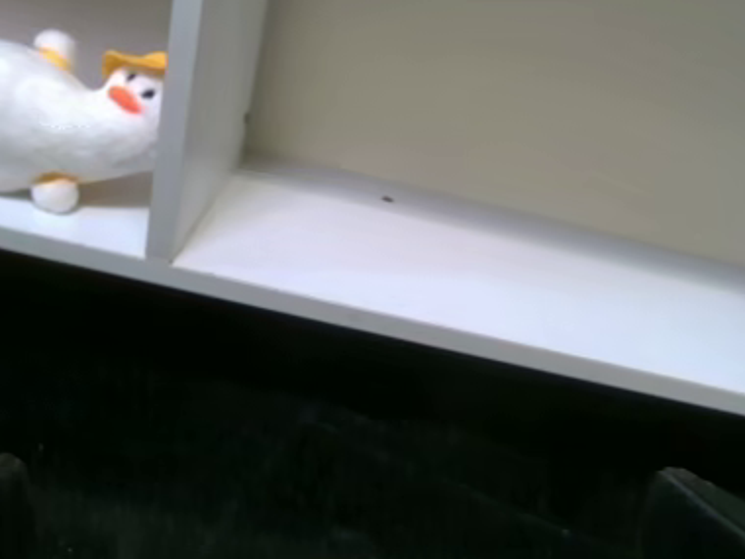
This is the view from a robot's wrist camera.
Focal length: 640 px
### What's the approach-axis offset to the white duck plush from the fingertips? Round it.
9 inches

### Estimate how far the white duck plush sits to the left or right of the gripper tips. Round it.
left by 6 inches

